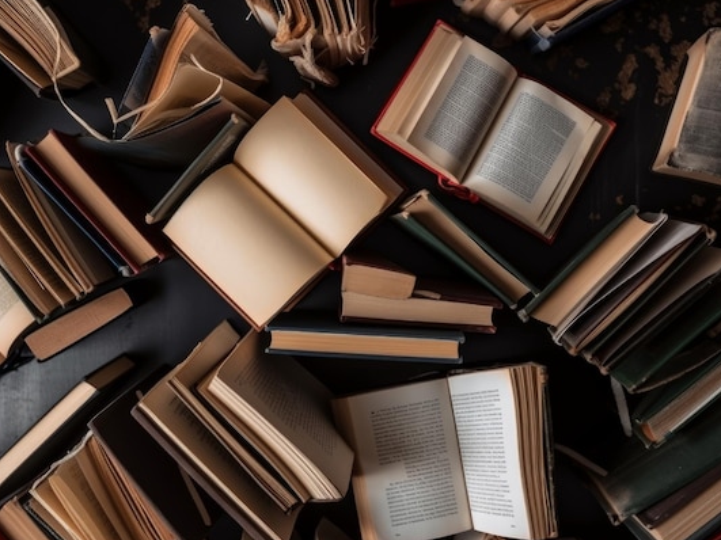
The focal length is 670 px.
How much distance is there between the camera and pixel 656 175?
4.11ft

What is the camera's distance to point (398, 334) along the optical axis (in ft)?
3.68

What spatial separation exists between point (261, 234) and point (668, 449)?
775 millimetres

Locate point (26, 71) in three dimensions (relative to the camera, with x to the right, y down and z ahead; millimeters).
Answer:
(-585, -348, 1170)

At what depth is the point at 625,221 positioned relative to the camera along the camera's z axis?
1093 millimetres

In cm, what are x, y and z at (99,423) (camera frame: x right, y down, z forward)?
(-42, 25, 108)

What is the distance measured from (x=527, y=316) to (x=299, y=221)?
429 millimetres

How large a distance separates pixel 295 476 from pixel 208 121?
0.60 m

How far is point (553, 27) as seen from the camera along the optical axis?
3.74 feet

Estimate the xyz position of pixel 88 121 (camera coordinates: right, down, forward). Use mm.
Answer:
(-529, -290, 1302)

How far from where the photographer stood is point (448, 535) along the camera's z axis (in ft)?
4.06

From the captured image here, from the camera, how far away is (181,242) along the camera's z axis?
113 cm

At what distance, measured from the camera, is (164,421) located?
1.05 metres

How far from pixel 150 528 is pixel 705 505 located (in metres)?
0.93

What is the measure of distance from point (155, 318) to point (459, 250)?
607mm

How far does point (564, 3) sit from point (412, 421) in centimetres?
78

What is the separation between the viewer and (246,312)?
1.11 metres

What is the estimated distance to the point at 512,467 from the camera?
1136mm
